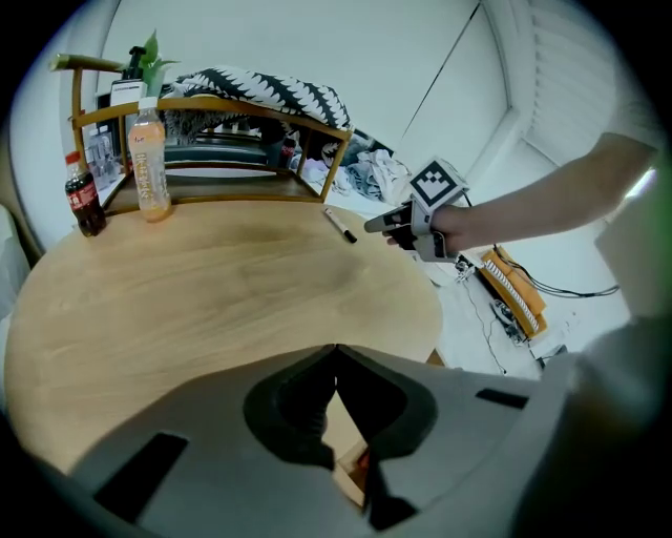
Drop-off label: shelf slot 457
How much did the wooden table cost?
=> The photo can't show what the table cost, so I can't tell.
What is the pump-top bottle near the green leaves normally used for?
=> It is normally used for dispensing a liquid such as soap or lotion.
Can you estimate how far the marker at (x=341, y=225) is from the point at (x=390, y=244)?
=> About 6.0 in.
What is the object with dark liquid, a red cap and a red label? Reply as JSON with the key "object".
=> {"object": "bottle"}
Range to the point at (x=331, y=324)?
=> Depth: 9.0 in.
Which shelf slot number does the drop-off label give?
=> The label gives shelf slot 457.
